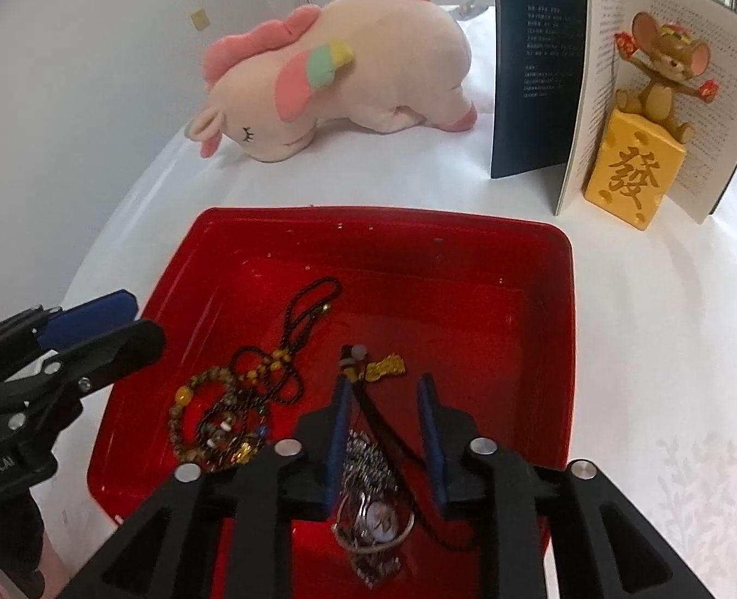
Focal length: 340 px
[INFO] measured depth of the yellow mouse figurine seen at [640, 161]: 16.9 cm
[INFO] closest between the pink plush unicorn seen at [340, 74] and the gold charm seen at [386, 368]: the gold charm
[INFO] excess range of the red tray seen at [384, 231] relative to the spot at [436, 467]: 12.0 cm
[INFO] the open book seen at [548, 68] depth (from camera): 17.0 cm
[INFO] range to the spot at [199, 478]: 6.5 cm
